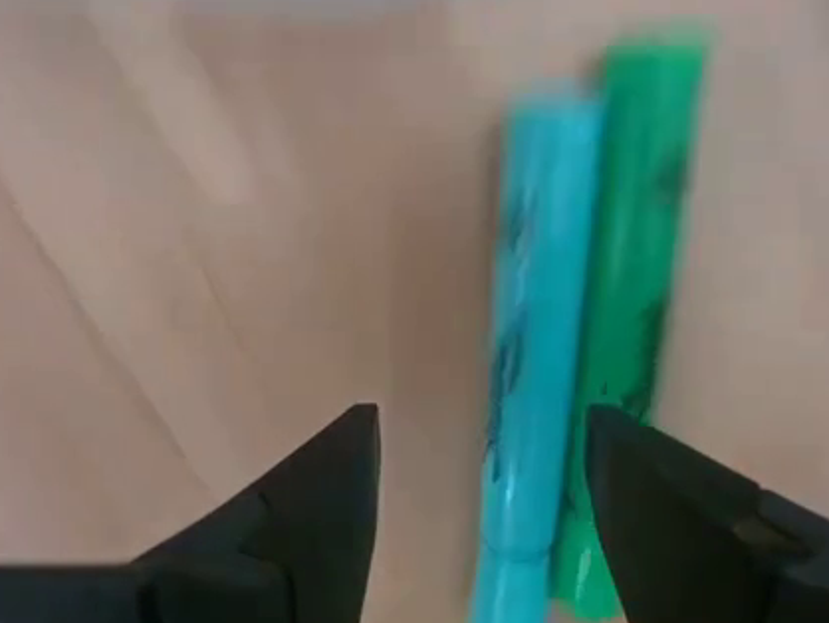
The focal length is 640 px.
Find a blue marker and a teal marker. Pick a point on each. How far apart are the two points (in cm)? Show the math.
Blue marker: pixel (556, 120), depth ≈ 11.9 cm
Teal marker: pixel (651, 72), depth ≈ 11.6 cm
Gap across the image ≈ 1.8 cm
Depth gap = 11.9 - 11.6 = 0.3 cm
Straight-line distance = √(gap across the image² + depth gap²) = √(1.8² + 0.3²) = 1.8 cm
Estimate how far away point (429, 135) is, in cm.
13.2
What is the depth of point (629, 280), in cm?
12.4
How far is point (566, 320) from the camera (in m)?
0.13
